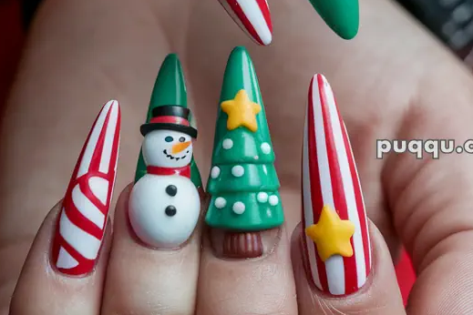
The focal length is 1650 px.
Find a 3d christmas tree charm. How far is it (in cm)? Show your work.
Position in the image: (241, 165)
Endpoints: (241, 48), (243, 256)
Span in the image = sqrt((243 - 241)^2 + (256 - 48)^2) = 208 px
True span ≈ 2.9 cm
Depth = focal length * true span / span in the image = 1650 * 2.9 / 208 = 23.0 cm
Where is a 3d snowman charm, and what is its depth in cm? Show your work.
Position in the image: (166, 180)
Endpoints: (161, 248), (170, 106)
Span in the image = sqrt((170 - 161)^2 + (248 - 106)^2) = 142 px
True span ≈ 1.9 cm
Depth = focal length * true span / span in the image = 1650 * 1.9 / 142 = 22.1 cm
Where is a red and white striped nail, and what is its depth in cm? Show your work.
Position in the image: (332, 199)
Endpoints: (318, 73), (344, 295)
Span in the image = sqrt((344 - 318)^2 + (295 - 73)^2) = 224 px
True span ≈ 3.1 cm
Depth = focal length * true span / span in the image = 1650 * 3.1 / 224 = 22.8 cm
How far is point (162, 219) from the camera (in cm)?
22.6
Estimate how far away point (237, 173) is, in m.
0.22
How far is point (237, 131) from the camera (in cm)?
22.5
